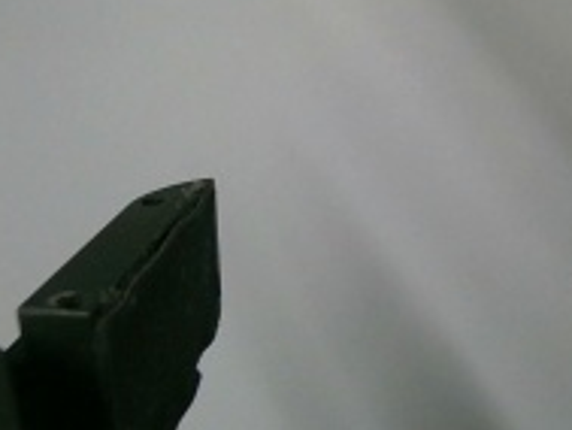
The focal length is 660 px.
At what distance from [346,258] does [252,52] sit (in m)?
0.076

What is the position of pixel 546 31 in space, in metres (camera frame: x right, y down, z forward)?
(0.080, -0.056, 0.191)

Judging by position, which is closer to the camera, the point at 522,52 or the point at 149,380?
the point at 149,380

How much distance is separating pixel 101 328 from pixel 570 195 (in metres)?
0.137

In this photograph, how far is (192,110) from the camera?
0.202 m

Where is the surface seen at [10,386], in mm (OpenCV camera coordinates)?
(-25, 16, 68)

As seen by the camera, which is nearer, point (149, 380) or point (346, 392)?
point (149, 380)

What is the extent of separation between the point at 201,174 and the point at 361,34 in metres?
0.066

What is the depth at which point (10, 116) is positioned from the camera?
21.4 cm

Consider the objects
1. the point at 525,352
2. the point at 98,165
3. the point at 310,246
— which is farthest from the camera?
the point at 98,165

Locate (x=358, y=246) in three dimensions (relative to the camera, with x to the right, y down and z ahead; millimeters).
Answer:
(20, 8, 173)

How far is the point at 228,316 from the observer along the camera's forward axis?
17.3 cm

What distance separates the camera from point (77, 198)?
0.197 metres

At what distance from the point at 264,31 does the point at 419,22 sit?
49 mm

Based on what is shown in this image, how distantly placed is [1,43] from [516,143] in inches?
6.65

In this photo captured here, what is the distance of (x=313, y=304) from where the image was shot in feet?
0.556

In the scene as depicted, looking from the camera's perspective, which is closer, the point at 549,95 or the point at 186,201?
the point at 186,201

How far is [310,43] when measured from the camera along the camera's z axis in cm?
20.5

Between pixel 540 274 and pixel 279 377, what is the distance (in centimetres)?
6.9

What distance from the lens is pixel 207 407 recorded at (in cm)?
16.4

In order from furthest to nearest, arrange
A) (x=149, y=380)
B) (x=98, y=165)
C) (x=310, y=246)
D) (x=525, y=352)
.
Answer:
(x=98, y=165), (x=310, y=246), (x=525, y=352), (x=149, y=380)

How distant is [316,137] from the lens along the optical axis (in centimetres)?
19.0

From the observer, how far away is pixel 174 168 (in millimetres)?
195
